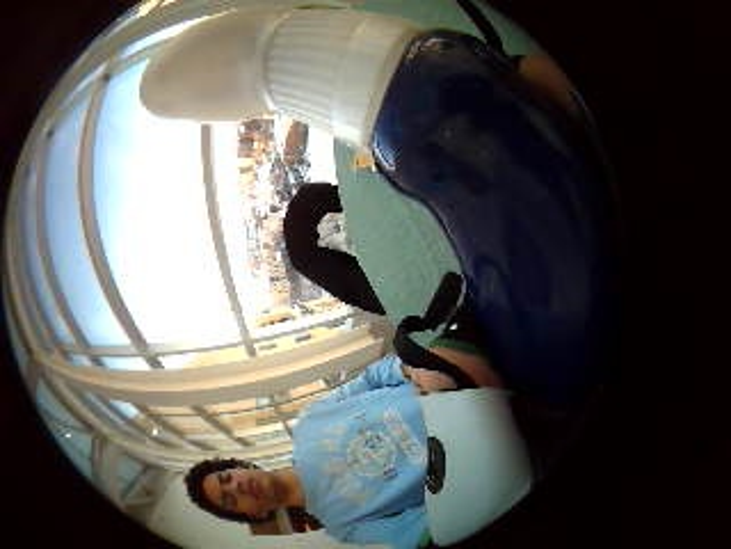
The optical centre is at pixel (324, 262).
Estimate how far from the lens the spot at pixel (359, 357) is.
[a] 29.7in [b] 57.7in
[b] 57.7in
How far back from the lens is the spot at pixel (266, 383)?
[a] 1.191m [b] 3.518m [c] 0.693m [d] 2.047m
[a] 1.191m
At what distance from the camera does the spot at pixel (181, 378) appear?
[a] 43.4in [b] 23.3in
[a] 43.4in
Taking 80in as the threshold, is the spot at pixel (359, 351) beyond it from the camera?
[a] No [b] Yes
[a] No
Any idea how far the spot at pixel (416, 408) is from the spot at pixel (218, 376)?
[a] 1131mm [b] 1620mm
[b] 1620mm
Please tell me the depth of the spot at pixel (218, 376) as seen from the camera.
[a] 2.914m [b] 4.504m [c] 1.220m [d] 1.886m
[c] 1.220m
